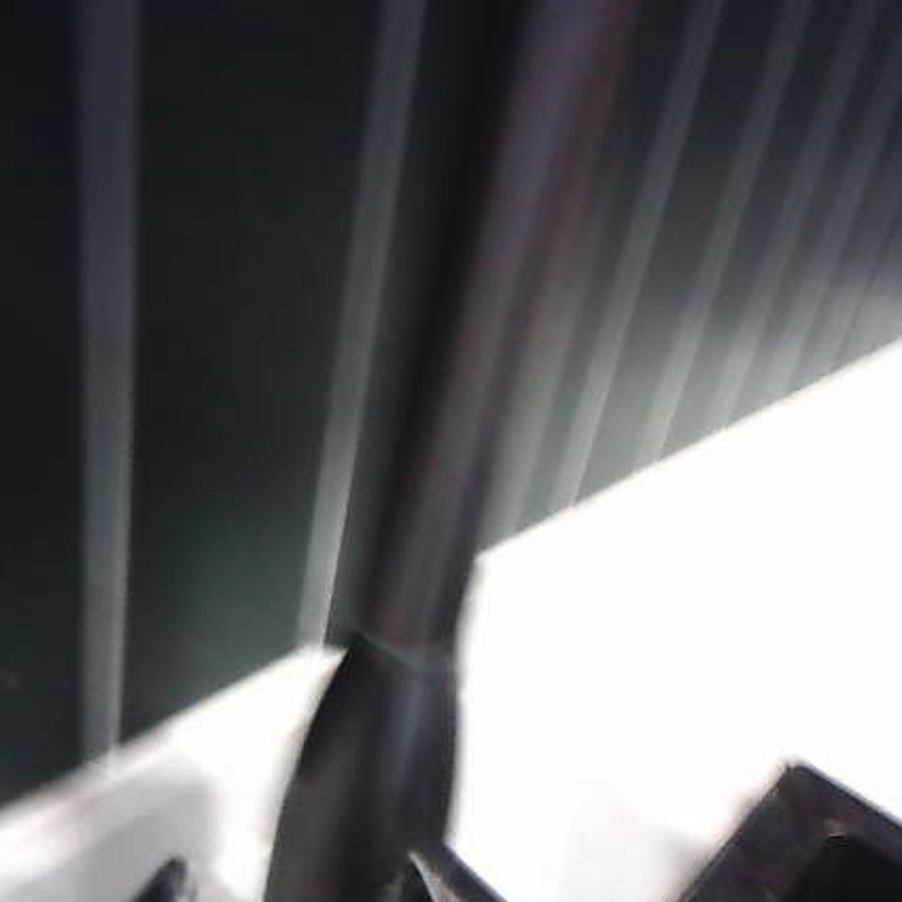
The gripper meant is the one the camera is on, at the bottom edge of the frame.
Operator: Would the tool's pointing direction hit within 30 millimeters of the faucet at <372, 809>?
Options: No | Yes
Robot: No
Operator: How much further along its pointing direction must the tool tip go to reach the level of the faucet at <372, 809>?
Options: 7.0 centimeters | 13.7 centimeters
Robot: 7.0 centimeters
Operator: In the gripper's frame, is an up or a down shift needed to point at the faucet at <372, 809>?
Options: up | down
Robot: down
